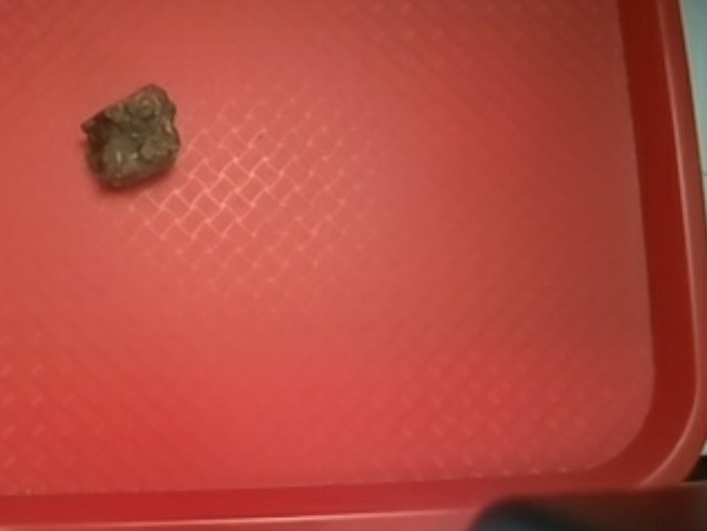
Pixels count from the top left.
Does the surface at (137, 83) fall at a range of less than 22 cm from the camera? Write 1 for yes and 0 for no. 0
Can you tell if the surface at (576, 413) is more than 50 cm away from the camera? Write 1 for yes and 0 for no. 0
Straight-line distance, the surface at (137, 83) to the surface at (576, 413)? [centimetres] around 22.5 cm
